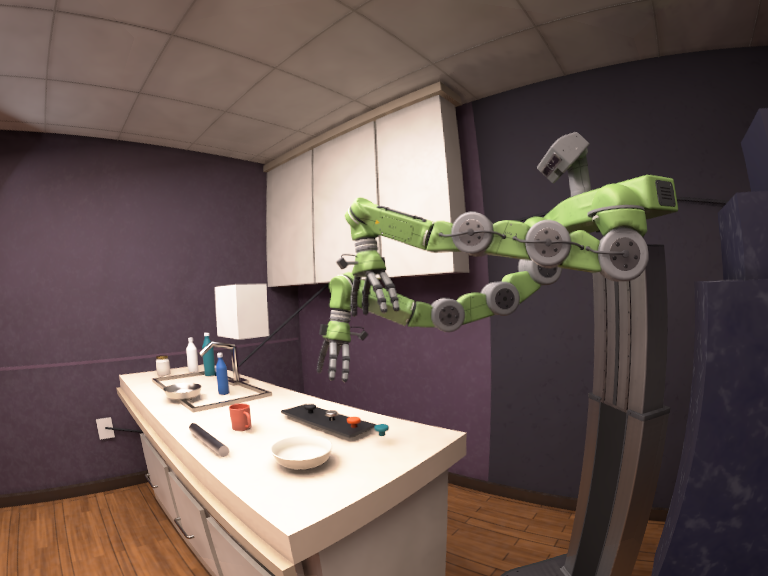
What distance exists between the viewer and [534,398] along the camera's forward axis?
1960 mm

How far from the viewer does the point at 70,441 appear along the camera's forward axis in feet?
5.76

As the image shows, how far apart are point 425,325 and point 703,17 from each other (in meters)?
1.97

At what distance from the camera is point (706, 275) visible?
132.6cm

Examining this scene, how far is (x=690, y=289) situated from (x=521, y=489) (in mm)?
1532

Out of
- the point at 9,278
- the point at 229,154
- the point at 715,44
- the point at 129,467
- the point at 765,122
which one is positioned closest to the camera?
the point at 765,122

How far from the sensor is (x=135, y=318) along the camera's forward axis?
225.1 centimetres

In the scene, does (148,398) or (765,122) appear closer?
(765,122)

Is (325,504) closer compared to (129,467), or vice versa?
(325,504)

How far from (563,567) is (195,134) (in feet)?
10.84

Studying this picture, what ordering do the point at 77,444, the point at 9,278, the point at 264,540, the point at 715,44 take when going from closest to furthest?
the point at 264,540 → the point at 715,44 → the point at 9,278 → the point at 77,444

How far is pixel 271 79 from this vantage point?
5.865ft

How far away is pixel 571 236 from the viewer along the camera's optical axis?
70.7 centimetres

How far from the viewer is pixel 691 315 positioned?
4.538 ft

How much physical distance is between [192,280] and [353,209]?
7.233 ft

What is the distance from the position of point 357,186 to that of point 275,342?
1.61 meters

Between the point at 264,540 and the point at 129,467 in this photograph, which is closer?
the point at 264,540

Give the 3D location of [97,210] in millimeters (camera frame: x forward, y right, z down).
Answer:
(2030, -2030, -549)

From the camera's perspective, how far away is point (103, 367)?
203.2 cm

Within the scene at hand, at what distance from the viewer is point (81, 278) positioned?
1945 mm

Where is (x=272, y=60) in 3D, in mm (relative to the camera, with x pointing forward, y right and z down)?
(1605, -577, -1178)

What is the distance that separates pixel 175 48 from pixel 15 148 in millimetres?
1533

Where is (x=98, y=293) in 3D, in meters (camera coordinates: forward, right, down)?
(2.041, -1.989, 0.038)
